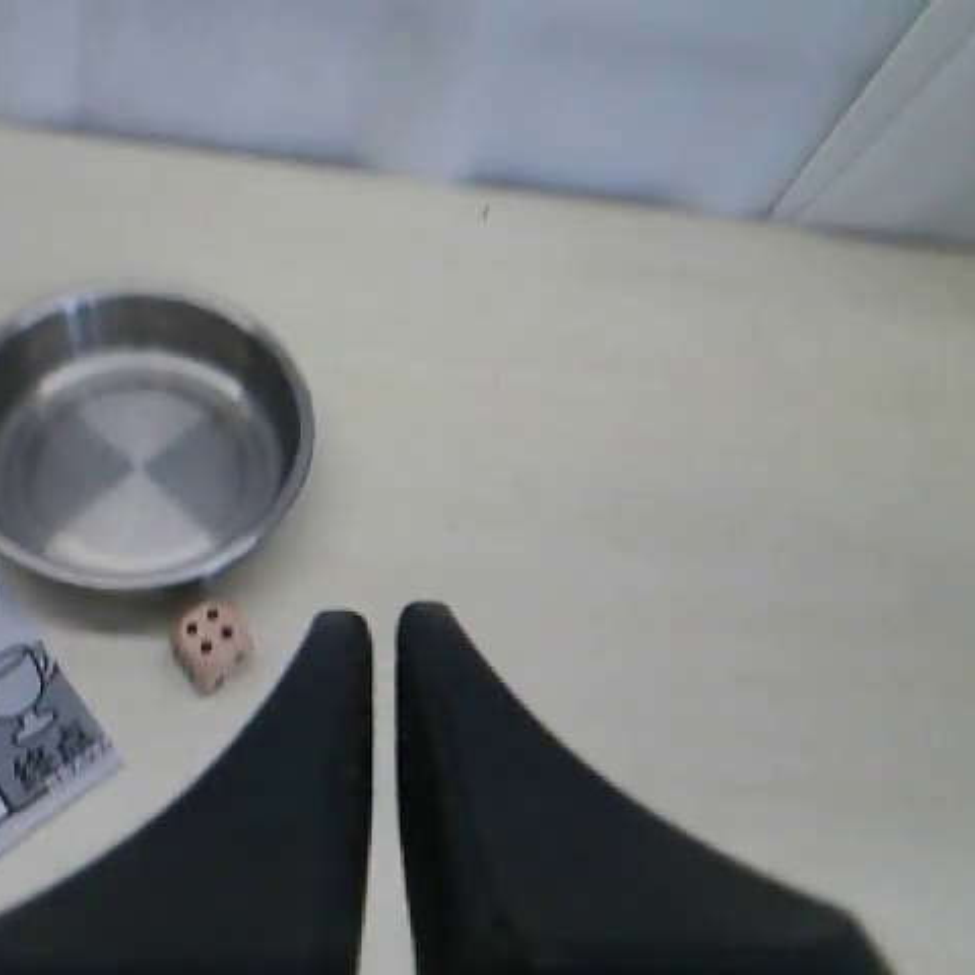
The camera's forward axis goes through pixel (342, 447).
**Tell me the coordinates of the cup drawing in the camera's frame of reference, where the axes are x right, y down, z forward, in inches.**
(-6.1, 4.4, 18.3)

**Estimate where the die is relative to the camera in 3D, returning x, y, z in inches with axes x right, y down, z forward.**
(-2.4, 3.5, 18.0)

